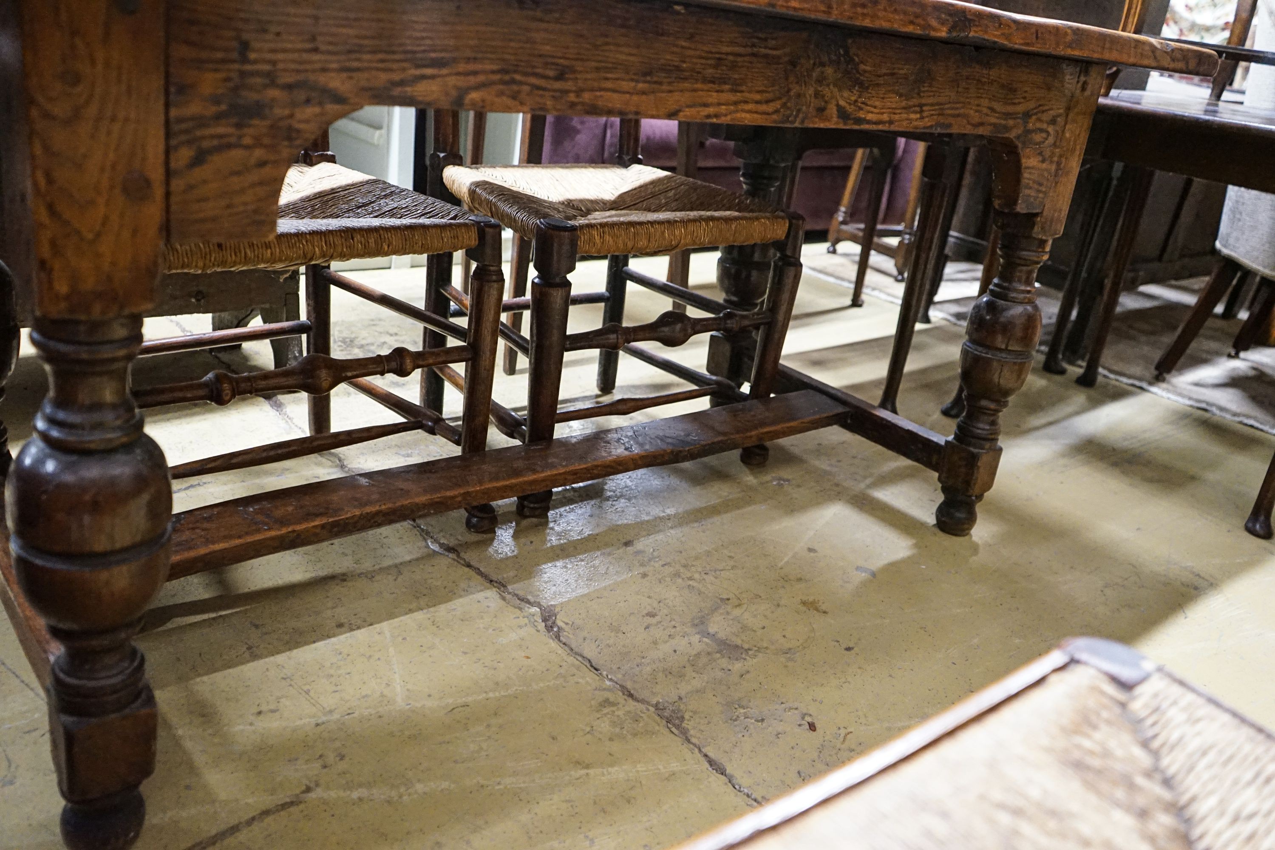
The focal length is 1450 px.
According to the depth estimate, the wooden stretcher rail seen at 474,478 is 208 centimetres from the camera.
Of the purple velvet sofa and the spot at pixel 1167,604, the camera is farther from the purple velvet sofa.
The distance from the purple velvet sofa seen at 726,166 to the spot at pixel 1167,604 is 234 centimetres.
